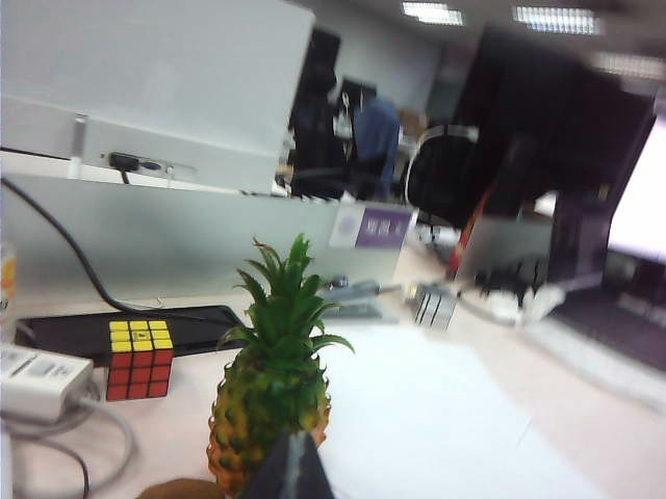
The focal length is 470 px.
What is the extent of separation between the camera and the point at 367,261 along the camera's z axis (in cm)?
89.9

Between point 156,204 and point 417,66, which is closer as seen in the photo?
point 156,204

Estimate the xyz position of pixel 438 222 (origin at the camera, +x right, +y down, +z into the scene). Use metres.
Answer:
(0.256, -0.074, 1.250)

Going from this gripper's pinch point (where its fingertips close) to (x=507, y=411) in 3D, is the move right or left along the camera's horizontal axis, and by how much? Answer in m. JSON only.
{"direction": "right", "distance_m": 0.228}

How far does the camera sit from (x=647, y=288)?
4.634ft

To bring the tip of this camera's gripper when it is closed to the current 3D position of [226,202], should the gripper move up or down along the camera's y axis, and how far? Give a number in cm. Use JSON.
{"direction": "up", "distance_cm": 10.9}

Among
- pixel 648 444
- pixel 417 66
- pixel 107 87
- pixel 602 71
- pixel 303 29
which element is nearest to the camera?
pixel 648 444

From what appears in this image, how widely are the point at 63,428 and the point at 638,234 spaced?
1.319 m

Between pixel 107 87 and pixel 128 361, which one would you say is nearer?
pixel 128 361

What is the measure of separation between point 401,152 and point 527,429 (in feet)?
11.961

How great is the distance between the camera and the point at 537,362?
79.2 centimetres

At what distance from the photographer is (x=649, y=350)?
3.011 ft

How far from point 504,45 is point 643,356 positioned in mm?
728

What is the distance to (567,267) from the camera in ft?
3.470

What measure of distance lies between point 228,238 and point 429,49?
17.572 feet

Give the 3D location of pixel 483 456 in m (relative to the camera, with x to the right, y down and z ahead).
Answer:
(0.157, 0.229, 0.526)

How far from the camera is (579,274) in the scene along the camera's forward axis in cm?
111.1

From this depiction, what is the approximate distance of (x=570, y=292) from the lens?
108.8cm

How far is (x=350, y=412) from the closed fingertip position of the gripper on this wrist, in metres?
0.475

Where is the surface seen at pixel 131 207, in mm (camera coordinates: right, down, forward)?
(-274, -57, 618)

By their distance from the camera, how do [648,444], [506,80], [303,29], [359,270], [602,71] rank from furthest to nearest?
[602,71] > [506,80] > [359,270] > [303,29] > [648,444]

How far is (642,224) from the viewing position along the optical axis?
122.8 centimetres

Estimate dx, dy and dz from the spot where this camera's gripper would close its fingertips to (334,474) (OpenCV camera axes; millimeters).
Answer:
(2, 176, 357)

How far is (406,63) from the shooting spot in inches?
212.82

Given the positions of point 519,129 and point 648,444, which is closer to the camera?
point 648,444

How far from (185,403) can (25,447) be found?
0.468 ft

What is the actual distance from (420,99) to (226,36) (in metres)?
5.197
